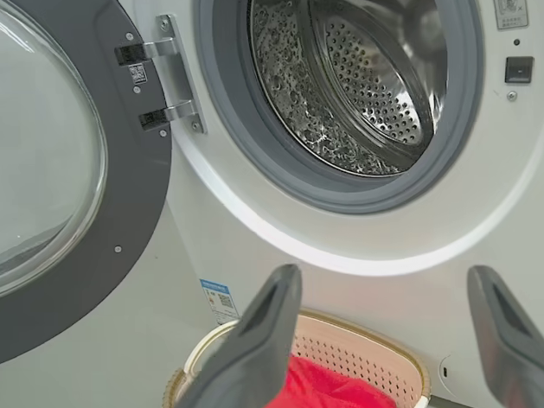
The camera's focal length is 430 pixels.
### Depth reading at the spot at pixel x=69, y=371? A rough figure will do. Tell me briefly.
Looks like 805 mm.

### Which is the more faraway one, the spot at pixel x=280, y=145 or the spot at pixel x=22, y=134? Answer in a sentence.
My answer is the spot at pixel x=280, y=145.

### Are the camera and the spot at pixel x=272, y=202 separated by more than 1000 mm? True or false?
False

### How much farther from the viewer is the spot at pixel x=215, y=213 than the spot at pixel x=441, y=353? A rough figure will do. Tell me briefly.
Just about 124 mm.

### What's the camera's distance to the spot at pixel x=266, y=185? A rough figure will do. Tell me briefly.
Depth: 561 mm.

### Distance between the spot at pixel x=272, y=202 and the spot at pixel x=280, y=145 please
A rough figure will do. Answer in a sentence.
It comes to 76 mm.

